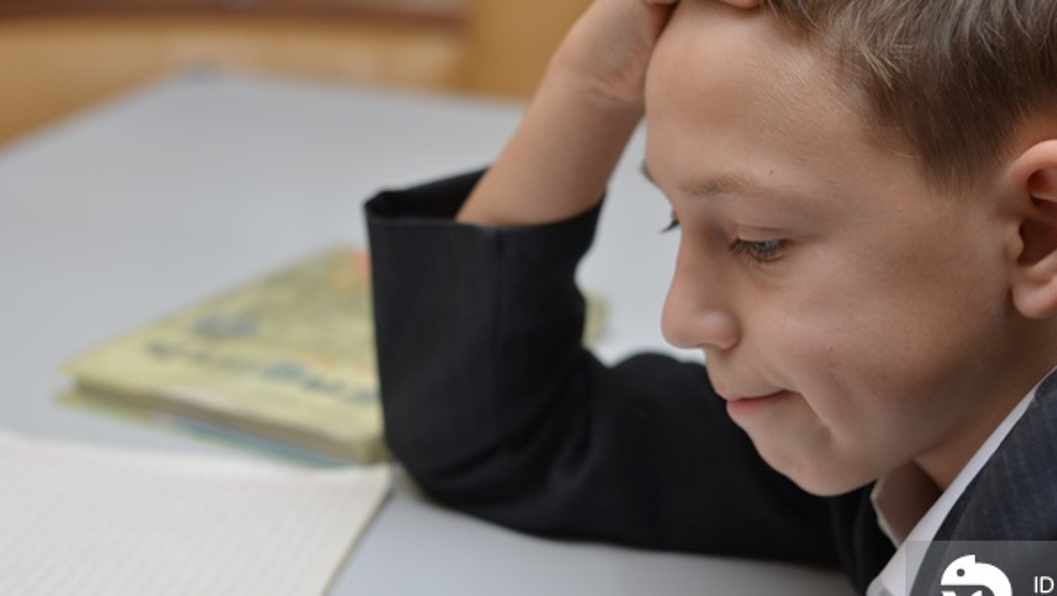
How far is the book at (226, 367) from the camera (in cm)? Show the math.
Opposite edges: (65, 367), (376, 367)
Actual size ≈ 19.6 cm
Apparent size = 376 - 65 = 311 px
Focal length ≈ 1420 px
Depth = focal length * actual size / apparent size = 1420 * 19.6 / 311 = 89.5 cm
